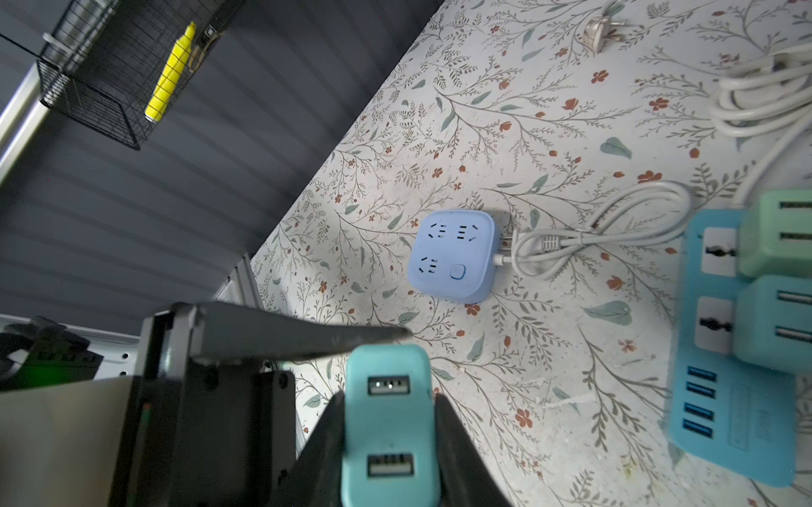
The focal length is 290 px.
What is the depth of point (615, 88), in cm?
31.5
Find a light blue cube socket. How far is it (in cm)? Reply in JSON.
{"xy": [453, 256], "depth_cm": 32.1}
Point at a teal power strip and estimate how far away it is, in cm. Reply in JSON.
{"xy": [724, 396], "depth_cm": 17.5}
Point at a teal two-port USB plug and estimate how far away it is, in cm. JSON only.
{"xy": [390, 421], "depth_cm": 7.9}
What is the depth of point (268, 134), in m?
0.578
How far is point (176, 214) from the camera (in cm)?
56.4
